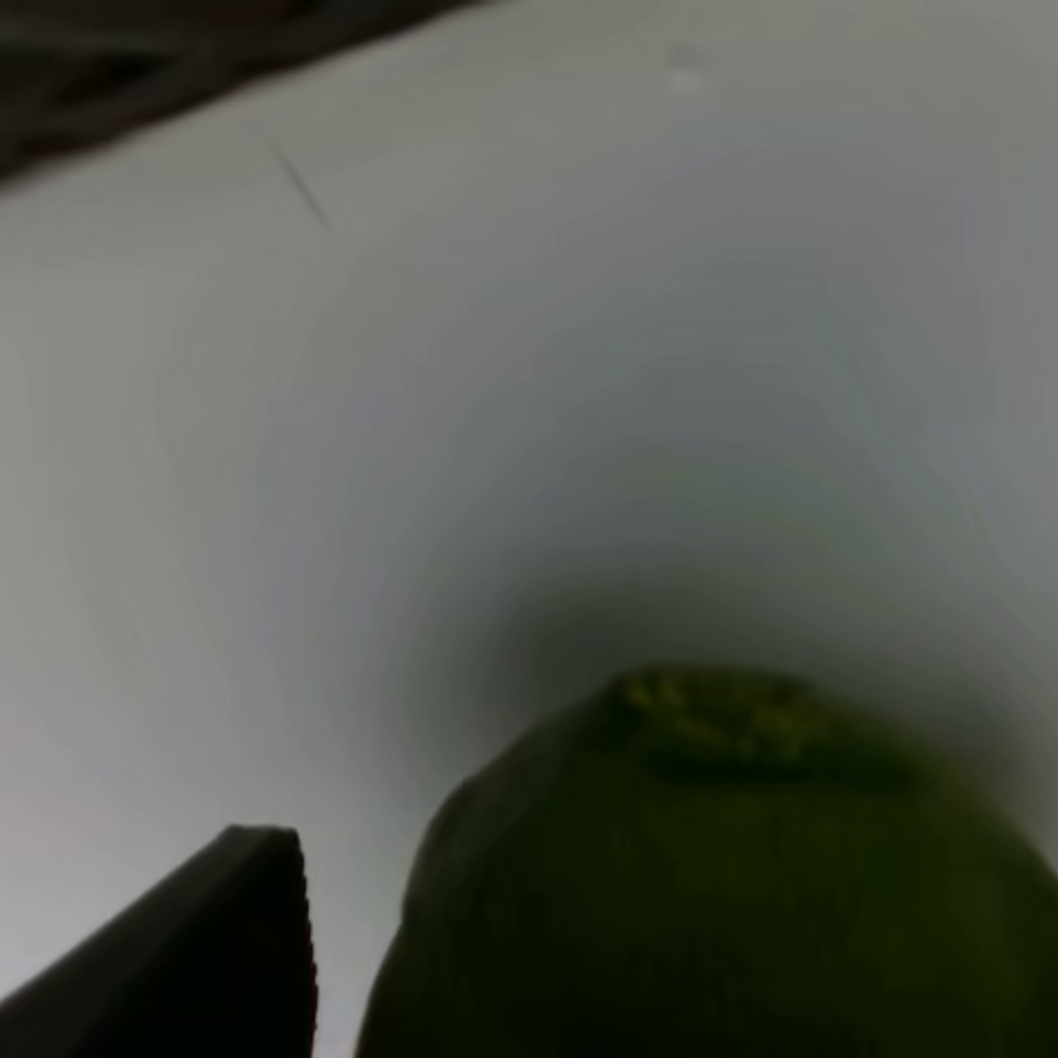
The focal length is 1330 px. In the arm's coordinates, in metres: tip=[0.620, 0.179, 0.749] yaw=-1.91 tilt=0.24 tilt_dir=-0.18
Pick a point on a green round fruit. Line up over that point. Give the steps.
Green round fruit: pixel (730, 884)
Where the gripper would land: (723, 864)
Gap right in the image ≈ 0.000 m
Gap up in the image ≈ 0.008 m
Image right, in the arm's axes = (cos(yaw), sin(yaw)) = (cos(-1.91), sin(-1.91)) = (-0.333, -0.943)
Image up, in the arm's axes = (-sin(yaw), cos(yaw)) = (0.943, -0.333)
Move = gap right × image right + gap up × image up = 0.000 × (-0.333, -0.943) + 0.008 × (0.943, -0.333) = (0.008, -0.003) m
Target = tip + move = (0.620, 0.179) + (0.008, -0.003) = (0.628, 0.176) m
Length of the move = √(0.008² + (-0.003)²) = 0.009 m
Already lined up (within 0.02 m)? 0.009 < 0.02, so yes
